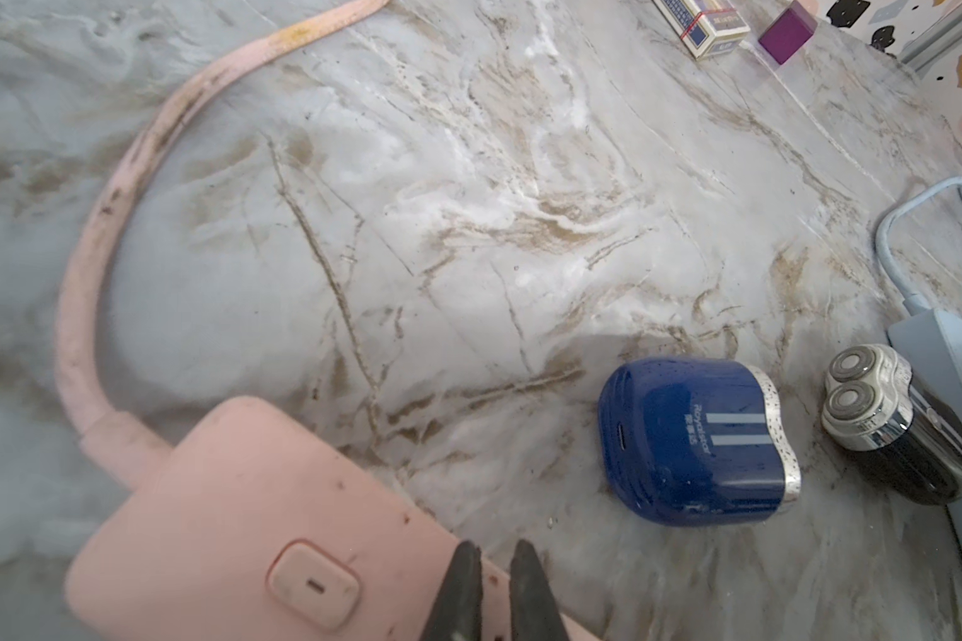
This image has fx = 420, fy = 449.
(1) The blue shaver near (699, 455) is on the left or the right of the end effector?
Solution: right
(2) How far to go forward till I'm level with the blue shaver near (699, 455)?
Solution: That'd be 3.9 cm.
